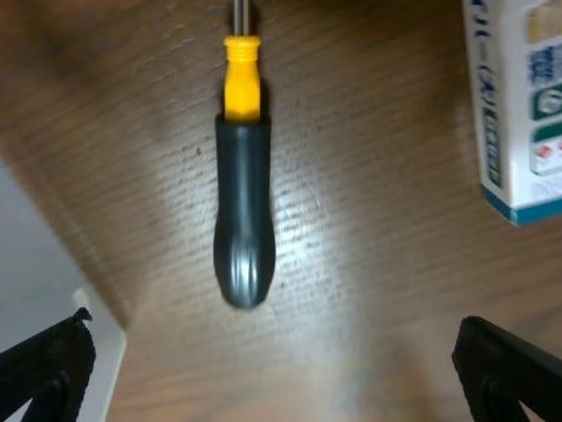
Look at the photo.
[request] Which is closer: the point at <239, 172>, the point at <419, 273>?
(A) the point at <419, 273>
(B) the point at <239, 172>
[reply] B
[request] What's the range from the camera to the point at <390, 168>?
(A) 0.249 metres
(B) 0.436 metres
(C) 0.142 metres
(D) 0.764 metres
[reply] C
[request] How far from the camera would you say the point at <477, 65> is?
(A) 0.041 metres
(B) 0.083 metres
(C) 0.059 metres
(D) 0.119 metres
[reply] D
[request] Please compute the straight-line distance between the point at <419, 273> and the point at <152, 156>.
(A) 0.206 metres
(B) 0.121 metres
[reply] B
[request] depth from camera for the point at <152, 156>
(A) 0.079 metres
(B) 0.137 metres
(C) 0.046 metres
(D) 0.237 metres
[reply] B
[request] does the point at <392, 113> exceed 0.26 metres in distance from the camera
(A) No
(B) Yes
[reply] A
